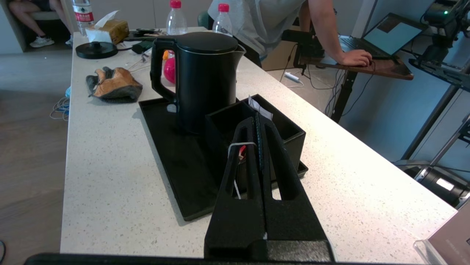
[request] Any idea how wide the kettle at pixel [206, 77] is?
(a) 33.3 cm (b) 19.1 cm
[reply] (b)
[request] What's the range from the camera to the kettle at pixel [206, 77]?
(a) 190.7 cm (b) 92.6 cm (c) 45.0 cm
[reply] (c)
